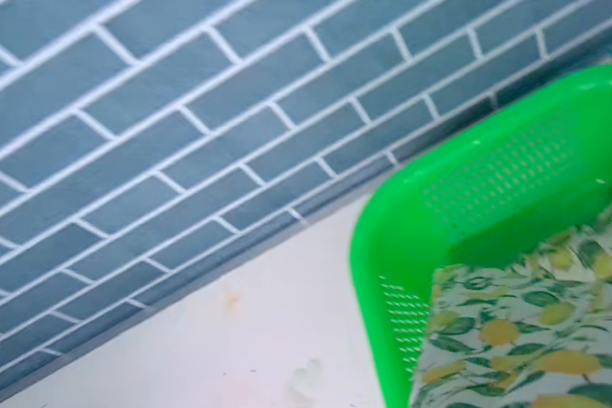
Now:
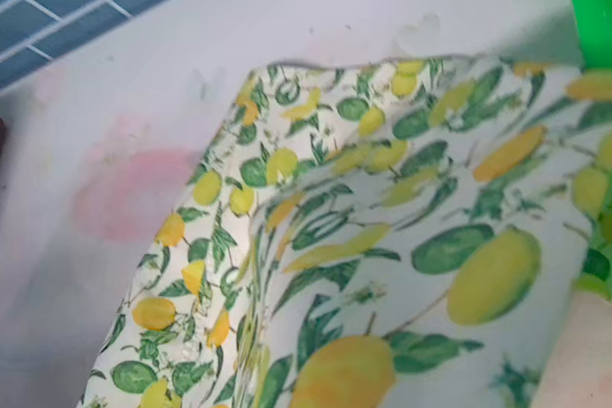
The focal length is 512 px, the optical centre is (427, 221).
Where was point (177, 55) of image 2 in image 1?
[107, 400]
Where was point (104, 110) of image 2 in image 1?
out of view
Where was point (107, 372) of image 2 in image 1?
out of view
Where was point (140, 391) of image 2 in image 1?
out of view
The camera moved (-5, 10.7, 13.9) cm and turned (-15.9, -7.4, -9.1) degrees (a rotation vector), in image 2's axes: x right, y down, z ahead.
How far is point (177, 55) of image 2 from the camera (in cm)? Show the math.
Match in image 1: (107, 400)
Lens distortion: small, but non-square pixels can throw off triangulation
Depth by eye ≈ 45.6 cm
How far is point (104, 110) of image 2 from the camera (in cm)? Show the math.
Match in image 1: out of view, so can't triangulate
Depth by eye ≈ 47.4 cm
